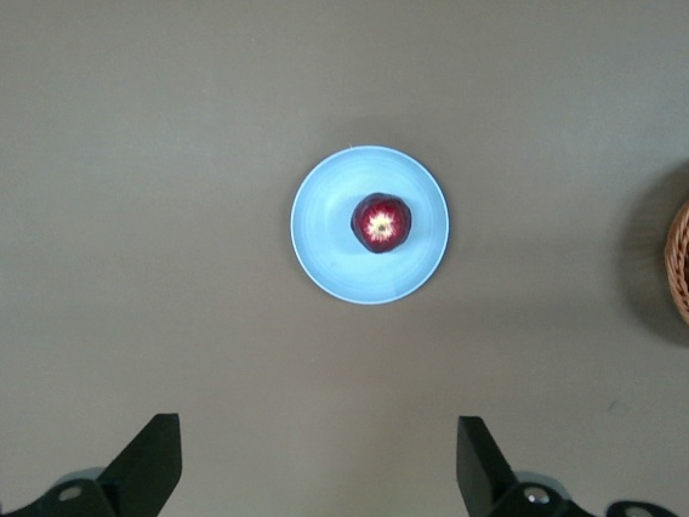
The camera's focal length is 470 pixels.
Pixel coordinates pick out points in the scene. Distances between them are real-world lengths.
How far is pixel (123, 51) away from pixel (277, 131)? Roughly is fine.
Roughly 22 cm.
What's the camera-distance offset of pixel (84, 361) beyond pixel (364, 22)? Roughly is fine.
Roughly 10 cm.
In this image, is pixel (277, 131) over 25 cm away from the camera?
Yes.
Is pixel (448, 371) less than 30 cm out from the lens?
No.
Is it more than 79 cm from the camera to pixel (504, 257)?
No.
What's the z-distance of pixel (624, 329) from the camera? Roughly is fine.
Roughly 61 cm.
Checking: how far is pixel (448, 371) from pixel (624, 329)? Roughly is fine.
Roughly 24 cm.
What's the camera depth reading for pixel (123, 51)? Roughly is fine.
Roughly 60 cm.
